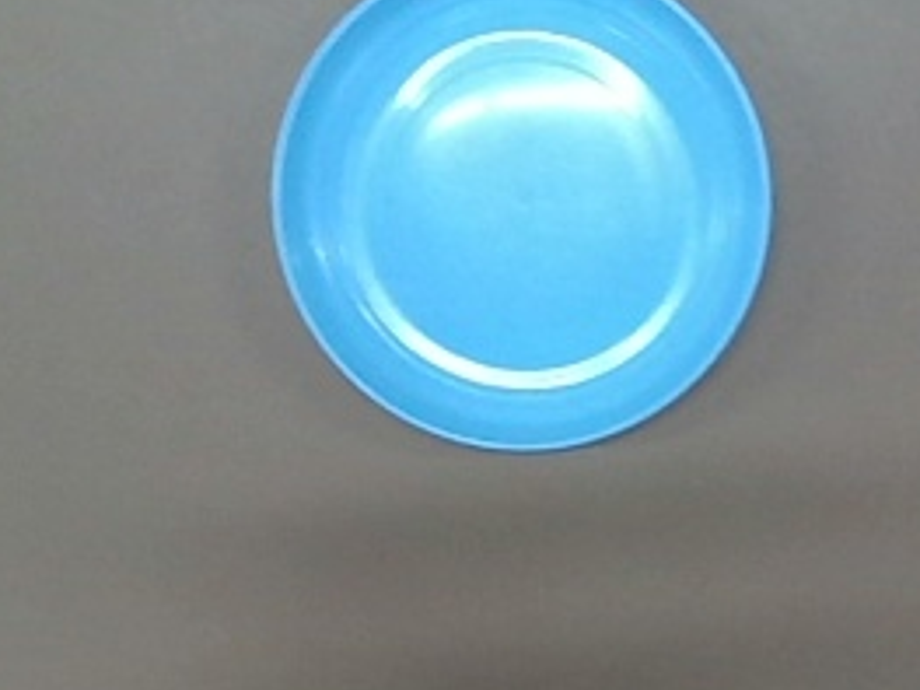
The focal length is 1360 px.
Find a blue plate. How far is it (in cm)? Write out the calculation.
Location: (522, 159)
Edges: (274, 199), (767, 199)
Span in pixels = 767 - 274 = 493 px
Real span ≈ 19.6 cm
Distance from the camera = focal length × real span / span in pixels = 1360 × 19.6 / 493 = 54.1 cm
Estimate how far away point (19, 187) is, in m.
0.562
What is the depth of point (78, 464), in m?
0.581
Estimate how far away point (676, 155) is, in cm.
54.5
